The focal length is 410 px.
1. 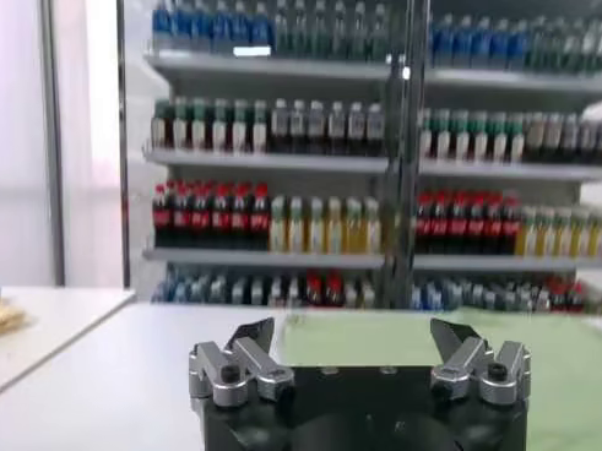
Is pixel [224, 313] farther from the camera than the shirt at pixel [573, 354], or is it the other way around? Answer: pixel [224, 313]
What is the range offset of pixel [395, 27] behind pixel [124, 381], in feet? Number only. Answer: 3.2
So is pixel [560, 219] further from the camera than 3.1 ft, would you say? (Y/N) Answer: Y
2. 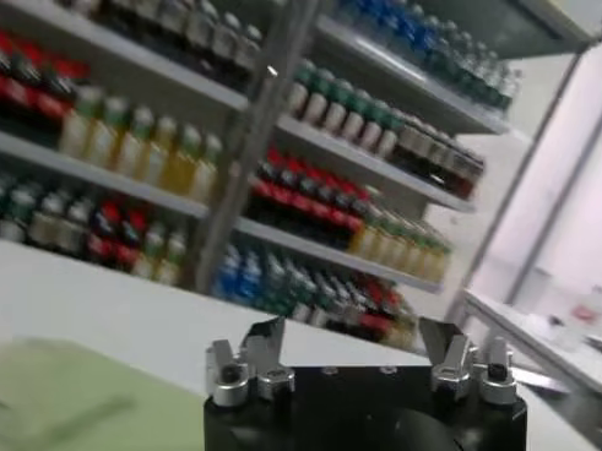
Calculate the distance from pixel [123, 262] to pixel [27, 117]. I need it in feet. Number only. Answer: 1.6
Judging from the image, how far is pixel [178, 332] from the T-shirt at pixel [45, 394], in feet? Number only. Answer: 0.5
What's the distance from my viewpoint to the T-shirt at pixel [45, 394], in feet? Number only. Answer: 0.9
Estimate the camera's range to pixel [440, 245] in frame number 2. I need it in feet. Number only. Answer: 5.2
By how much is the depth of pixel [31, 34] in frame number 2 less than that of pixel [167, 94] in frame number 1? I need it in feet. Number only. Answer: 1.6
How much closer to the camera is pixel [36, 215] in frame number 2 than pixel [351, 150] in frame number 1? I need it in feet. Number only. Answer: 1.2
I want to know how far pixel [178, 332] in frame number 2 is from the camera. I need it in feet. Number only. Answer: 1.4
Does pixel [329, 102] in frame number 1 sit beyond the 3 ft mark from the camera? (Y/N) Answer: Y
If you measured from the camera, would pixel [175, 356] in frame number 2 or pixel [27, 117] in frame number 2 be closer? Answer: pixel [175, 356] in frame number 2
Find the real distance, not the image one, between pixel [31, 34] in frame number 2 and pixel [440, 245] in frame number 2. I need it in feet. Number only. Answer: 5.2
